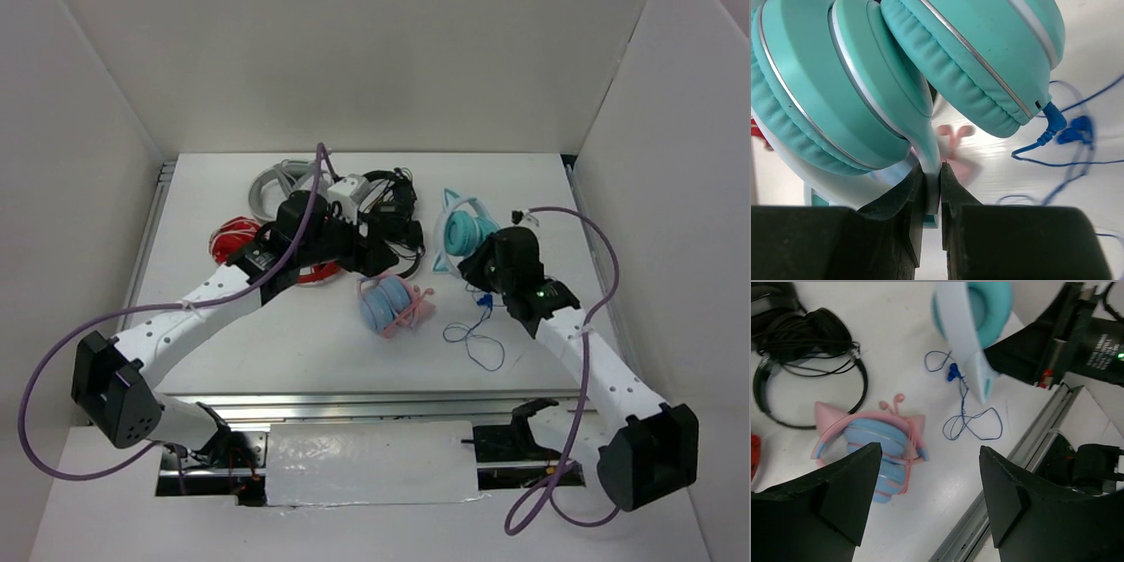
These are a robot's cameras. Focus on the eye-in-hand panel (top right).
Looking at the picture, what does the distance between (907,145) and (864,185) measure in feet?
0.145

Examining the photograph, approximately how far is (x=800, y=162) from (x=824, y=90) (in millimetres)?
48

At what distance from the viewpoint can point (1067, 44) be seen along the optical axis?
0.251 meters

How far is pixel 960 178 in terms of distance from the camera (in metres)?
0.290

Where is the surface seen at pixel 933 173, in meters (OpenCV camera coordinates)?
(-0.005, 0.018, 0.121)

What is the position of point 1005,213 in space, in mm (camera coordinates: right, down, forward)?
(9, 11, 33)

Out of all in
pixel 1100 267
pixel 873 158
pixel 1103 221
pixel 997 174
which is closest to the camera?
pixel 1100 267

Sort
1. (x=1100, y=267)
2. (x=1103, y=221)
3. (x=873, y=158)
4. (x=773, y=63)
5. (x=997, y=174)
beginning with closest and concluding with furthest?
(x=1100, y=267) < (x=773, y=63) < (x=873, y=158) < (x=1103, y=221) < (x=997, y=174)

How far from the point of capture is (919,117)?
10.3cm

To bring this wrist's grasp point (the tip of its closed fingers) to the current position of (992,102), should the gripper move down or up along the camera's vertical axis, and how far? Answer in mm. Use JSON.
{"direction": "up", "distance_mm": 33}

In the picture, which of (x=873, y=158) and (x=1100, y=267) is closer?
(x=1100, y=267)

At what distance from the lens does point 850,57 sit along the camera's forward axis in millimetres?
80

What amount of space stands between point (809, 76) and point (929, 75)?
4.1cm

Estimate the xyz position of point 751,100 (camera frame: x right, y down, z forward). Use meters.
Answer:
(-0.066, -0.013, 0.079)

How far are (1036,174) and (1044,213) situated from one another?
0.846 ft

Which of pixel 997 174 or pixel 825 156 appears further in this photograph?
pixel 997 174

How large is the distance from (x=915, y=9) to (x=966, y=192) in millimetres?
72

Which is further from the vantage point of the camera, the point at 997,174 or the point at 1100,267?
the point at 997,174

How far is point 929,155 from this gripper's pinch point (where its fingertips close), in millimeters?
36

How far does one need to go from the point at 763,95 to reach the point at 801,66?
0.019 meters

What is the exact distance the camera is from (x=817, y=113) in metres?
0.079

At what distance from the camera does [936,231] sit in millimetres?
344

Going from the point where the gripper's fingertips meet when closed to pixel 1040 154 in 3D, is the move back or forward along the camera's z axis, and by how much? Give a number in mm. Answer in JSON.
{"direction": "forward", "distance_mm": 118}

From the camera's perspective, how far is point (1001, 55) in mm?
81

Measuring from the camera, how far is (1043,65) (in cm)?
9.1

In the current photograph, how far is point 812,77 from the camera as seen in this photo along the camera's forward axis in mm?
77

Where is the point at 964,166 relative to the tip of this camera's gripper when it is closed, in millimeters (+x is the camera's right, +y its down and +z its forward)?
(34, 16, 143)
